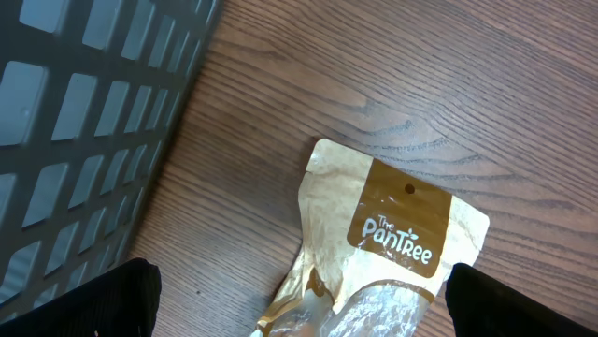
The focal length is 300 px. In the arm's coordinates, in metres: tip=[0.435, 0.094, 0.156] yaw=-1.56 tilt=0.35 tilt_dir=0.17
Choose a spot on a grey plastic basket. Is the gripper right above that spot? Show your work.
Grey plastic basket: pixel (103, 56)
Going straight down, the gripper lands at: (308, 196)
Offset right in the picture ≈ -0.075 m
Offset up in the picture ≈ 0.073 m
Picture right, in the arm's axes = (cos(yaw), sin(yaw)) = (cos(-1.56), sin(-1.56)) = (0.011, -1.000)
Picture up, in the arm's axes = (-sin(yaw), cos(yaw)) = (1.000, 0.011)
Move = offset right · picture right + offset up · picture up = -0.075 · (0.011, -1.000) + 0.073 · (1.000, 0.011) = (0.072, 0.076) m
Target = tip + move = (0.435, 0.094) + (0.072, 0.076) = (0.507, 0.170) m
Distance to move = √(0.072² + 0.076²) = 0.105 m
Lined up (within 0.02 m)? 0.105 ≥ 0.02, so no
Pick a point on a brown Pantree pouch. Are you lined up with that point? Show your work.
Brown Pantree pouch: pixel (391, 229)
Going straight down, the gripper lands at: (308, 196)
Offset right in the picture ≈ 0.058 m
Offset up in the picture ≈ -0.021 m
Picture right, in the arm's axes = (cos(yaw), sin(yaw)) = (cos(-1.56), sin(-1.56)) = (0.011, -1.000)
Picture up, in the arm's axes = (-sin(yaw), cos(yaw)) = (1.000, 0.011)
Move = offset right · picture right + offset up · picture up = 0.058 · (0.011, -1.000) + (-0.021) · (1.000, 0.011) = (-0.020, -0.058) m
Target = tip + move = (0.435, 0.094) + (-0.020, -0.058) = (0.415, 0.036) m
Distance to move = √((-0.020)² + (-0.058)²) = 0.061 m
Lined up (within 0.02 m)? 0.061 ≥ 0.02, so no
